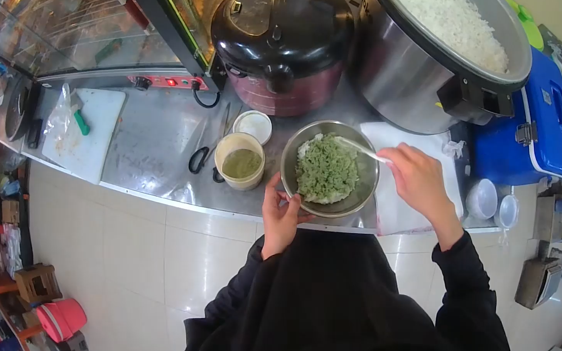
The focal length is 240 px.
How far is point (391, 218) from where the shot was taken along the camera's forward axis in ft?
1.637

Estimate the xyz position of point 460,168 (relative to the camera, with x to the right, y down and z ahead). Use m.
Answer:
(0.483, -0.008, 0.512)

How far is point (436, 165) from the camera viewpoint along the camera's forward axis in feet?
1.033

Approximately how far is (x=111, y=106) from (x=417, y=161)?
78.6 cm

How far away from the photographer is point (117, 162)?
553 mm

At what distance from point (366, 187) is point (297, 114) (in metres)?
0.238

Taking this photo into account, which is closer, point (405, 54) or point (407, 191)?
point (407, 191)

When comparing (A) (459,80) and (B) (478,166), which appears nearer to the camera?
(A) (459,80)

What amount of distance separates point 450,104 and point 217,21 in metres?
0.416

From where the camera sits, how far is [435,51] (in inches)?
9.62

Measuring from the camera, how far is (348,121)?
564 millimetres

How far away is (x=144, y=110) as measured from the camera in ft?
1.907

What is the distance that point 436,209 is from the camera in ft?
1.003

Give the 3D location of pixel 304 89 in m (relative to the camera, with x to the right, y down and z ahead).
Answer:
(0.048, -0.178, 0.473)

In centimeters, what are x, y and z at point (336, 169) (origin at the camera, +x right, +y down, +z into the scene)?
(11.6, -1.1, 48.7)

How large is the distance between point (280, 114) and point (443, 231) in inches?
17.00

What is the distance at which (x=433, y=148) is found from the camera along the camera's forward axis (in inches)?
20.83

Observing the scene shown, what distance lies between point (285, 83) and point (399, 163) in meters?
0.231

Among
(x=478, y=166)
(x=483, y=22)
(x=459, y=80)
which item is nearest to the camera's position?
(x=459, y=80)

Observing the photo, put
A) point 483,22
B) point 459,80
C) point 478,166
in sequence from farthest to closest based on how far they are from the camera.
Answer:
point 478,166 > point 483,22 > point 459,80

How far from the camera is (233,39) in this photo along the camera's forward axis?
1.211 ft

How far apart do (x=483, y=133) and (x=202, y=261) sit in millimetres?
1748
